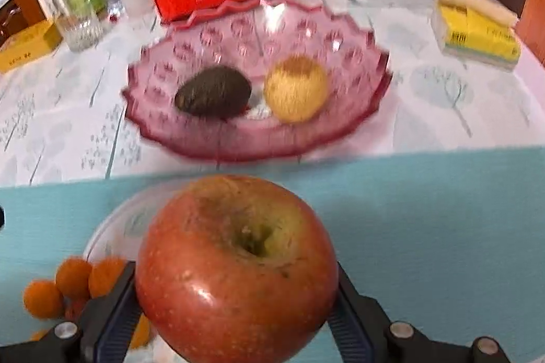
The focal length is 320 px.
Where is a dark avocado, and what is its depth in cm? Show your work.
Pixel: (213, 92)
Edge pixels: (179, 86), (250, 98)
Apparent span = √((250 - 179)² + (98 - 86)²) = 72 px
True span ≈ 7.6 cm
Depth = focal length × true span / apparent span = 320 × 7.6 / 72 = 33.8 cm
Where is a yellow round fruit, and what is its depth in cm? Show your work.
Pixel: (296, 88)
Edge pixels: (273, 65), (319, 111)
Apparent span = √((319 - 273)² + (111 - 65)²) = 65 px
True span ≈ 6.4 cm
Depth = focal length × true span / apparent span = 320 × 6.4 / 65 = 31.5 cm
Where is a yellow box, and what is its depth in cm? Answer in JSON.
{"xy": [28, 47], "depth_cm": 55.6}
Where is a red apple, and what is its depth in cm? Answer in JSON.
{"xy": [237, 272], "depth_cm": 7.7}
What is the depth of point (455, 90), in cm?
32.9
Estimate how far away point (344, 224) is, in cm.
26.7
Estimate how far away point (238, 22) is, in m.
0.390
